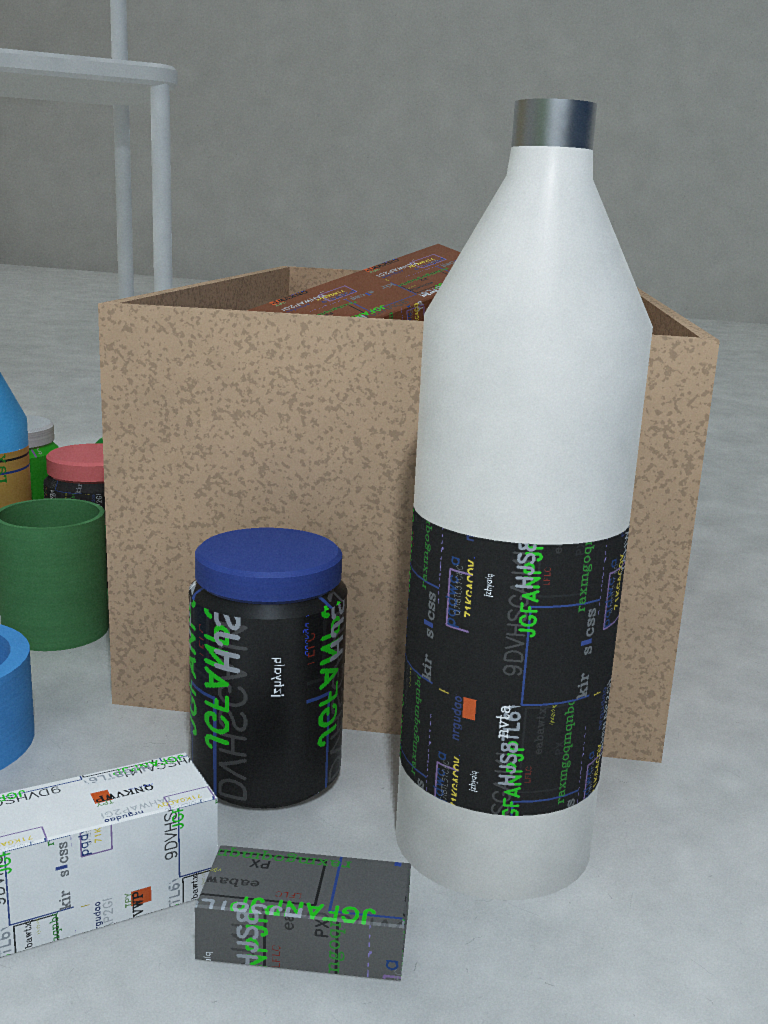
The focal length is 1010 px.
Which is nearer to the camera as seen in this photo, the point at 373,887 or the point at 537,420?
the point at 537,420

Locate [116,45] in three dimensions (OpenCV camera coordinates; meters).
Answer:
(-0.472, -0.823, 1.789)

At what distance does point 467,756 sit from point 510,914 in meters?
0.068

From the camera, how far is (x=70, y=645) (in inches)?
24.87

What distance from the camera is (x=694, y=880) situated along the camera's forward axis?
1.434 feet

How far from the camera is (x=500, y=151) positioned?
3.142 meters

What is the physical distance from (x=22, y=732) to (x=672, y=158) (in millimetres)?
2889

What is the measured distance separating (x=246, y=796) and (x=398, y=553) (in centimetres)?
14.0

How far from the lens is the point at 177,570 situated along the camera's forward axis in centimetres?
53.8

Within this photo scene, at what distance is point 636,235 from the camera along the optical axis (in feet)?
10.002

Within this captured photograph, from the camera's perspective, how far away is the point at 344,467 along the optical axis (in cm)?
50.9

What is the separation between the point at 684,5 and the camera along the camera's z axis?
2.848 m

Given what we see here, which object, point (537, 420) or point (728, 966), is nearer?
point (537, 420)

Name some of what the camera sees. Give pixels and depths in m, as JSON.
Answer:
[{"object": "mug", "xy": [54, 572], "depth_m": 0.614}, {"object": "bottle", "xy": [520, 525], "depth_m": 0.373}]

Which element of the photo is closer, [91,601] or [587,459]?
[587,459]

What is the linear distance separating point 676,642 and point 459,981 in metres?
0.212

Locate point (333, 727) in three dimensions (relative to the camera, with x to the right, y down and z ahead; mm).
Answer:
(-24, 102, 479)

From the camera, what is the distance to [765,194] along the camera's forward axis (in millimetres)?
2887
